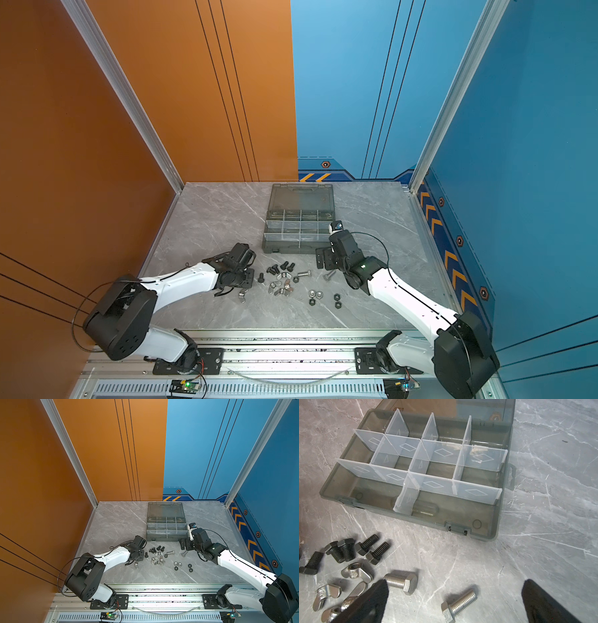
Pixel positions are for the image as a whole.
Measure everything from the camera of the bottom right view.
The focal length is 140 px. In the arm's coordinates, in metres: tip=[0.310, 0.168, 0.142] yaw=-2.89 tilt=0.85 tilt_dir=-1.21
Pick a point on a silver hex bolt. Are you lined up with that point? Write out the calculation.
Silver hex bolt: at (459, 606)
Where the gripper would land if lowered vertically: (463, 574)
Offset right in the picture ≈ -0.006 m
Offset up in the picture ≈ -0.037 m
Picture right, in the arm's axes = (cos(yaw), sin(yaw)) = (cos(-2.89), sin(-2.89)) = (-0.969, -0.249)
Picture up, in the arm's axes = (-sin(yaw), cos(yaw)) = (0.249, -0.969)
Move = offset right × picture right + offset up × picture up = -0.006 × (-0.969, -0.249) + (-0.037) × (0.249, -0.969) = (-0.003, 0.037) m
Target = tip + move = (0.310, 0.168) + (-0.003, 0.037) = (0.307, 0.205) m
Distance to move = √((-0.003)² + 0.037²) = 0.037 m
Lined up (within 0.02 m)? 0.037 ≥ 0.02, so no
